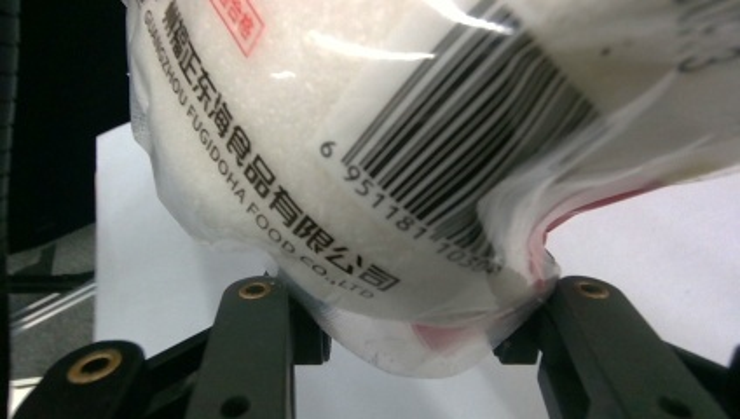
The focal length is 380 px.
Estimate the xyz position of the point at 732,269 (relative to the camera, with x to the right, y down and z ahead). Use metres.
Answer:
(0.144, 0.024, 0.150)

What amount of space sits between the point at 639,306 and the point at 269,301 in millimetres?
148

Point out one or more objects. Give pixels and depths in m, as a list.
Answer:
- bulging bag [349, 157]: 0.047 m

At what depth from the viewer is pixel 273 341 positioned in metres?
0.060

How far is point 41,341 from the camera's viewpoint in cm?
104.3

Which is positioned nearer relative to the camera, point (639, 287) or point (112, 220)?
point (639, 287)

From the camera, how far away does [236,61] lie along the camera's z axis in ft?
0.161

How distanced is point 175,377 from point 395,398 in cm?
10.0

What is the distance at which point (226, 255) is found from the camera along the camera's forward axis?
21.0 centimetres

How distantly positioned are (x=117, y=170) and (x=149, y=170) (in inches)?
1.26

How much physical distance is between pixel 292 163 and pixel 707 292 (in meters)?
0.175

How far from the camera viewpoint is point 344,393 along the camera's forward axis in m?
0.149

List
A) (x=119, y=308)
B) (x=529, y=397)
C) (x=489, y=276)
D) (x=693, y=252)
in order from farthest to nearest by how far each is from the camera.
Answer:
(x=119, y=308)
(x=693, y=252)
(x=529, y=397)
(x=489, y=276)

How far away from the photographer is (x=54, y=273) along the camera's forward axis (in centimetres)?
118.0

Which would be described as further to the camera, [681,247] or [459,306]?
[681,247]

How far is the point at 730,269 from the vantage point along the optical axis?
5.91 inches

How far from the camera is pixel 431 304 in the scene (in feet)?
0.197

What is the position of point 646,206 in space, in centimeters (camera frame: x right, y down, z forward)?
(13.0, -0.1, 17.7)
